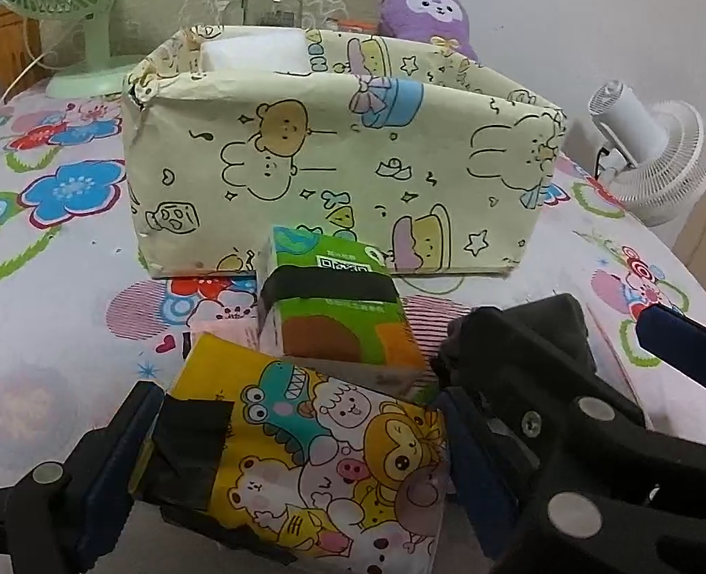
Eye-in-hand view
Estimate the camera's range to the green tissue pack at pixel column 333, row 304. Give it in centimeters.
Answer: Somewhere near 14.9 centimeters.
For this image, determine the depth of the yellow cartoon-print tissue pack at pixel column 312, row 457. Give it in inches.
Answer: 3.7 inches from the camera.
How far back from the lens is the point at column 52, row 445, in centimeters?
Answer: Roughly 11.5 centimeters from the viewpoint.
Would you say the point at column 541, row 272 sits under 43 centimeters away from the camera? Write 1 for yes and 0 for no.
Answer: 1
